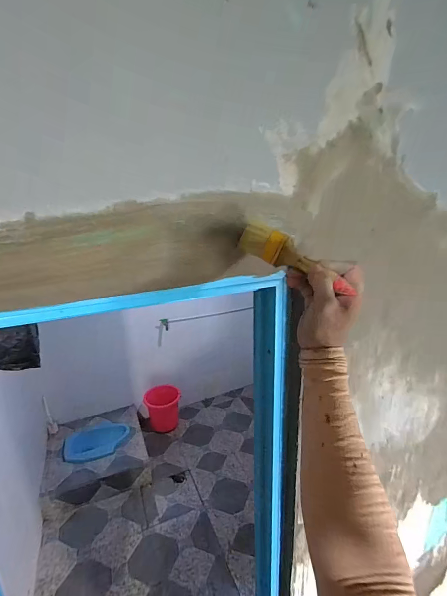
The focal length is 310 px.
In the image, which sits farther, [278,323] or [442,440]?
[442,440]

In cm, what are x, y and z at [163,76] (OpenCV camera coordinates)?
(-8.1, -29.9, 42.1)

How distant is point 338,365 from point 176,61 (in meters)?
0.449

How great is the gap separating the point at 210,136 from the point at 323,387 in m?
0.380

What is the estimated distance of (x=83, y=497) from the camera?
7.694 ft

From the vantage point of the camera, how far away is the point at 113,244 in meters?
0.428

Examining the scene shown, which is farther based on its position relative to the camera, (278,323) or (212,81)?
(278,323)

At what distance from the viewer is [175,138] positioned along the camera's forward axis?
450mm

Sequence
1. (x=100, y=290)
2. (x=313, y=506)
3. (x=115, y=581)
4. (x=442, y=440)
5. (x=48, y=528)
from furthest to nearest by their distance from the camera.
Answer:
(x=48, y=528)
(x=115, y=581)
(x=442, y=440)
(x=100, y=290)
(x=313, y=506)

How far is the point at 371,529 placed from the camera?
11.81 inches

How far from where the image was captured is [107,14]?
0.370m

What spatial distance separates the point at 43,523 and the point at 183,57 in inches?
111.35

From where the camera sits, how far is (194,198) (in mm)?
439

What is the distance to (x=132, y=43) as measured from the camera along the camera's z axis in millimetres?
394

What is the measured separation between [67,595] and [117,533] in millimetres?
405

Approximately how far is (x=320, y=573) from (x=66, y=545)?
249.4 cm

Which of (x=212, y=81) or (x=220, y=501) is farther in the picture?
(x=220, y=501)

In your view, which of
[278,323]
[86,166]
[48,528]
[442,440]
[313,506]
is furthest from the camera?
[48,528]

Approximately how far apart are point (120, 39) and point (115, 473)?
2810 mm

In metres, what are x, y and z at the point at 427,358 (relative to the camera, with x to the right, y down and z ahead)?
(0.503, 0.149, 0.767)

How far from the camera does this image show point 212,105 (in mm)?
445

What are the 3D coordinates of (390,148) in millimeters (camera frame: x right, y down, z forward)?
(292, -263, 546)

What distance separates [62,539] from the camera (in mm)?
2107
